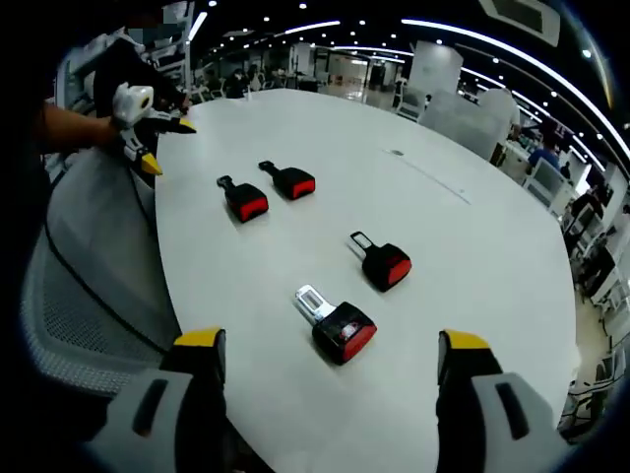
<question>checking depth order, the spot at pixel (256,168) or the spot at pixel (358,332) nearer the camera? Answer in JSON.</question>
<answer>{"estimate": "spot at pixel (358,332)"}</answer>
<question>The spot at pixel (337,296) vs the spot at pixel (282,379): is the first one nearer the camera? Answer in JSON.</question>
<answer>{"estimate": false}</answer>
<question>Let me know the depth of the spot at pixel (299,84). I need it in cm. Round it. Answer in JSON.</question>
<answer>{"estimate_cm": 407}</answer>
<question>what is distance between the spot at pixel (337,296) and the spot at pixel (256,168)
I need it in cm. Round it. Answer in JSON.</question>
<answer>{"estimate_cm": 32}</answer>
